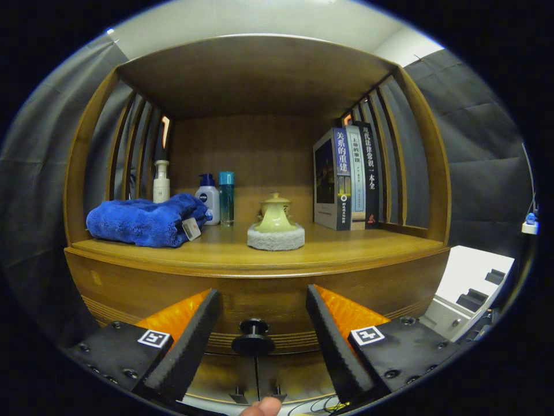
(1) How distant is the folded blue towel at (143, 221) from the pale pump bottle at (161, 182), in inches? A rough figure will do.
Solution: 11 inches
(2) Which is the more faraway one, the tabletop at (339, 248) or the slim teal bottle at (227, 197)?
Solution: the slim teal bottle
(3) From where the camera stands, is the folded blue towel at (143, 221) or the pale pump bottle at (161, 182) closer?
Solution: the folded blue towel
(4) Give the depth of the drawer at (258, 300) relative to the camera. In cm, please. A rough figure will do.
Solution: 16 centimetres
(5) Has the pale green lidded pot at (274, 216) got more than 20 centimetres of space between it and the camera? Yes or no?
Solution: yes
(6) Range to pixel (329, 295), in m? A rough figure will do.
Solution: 0.13 metres
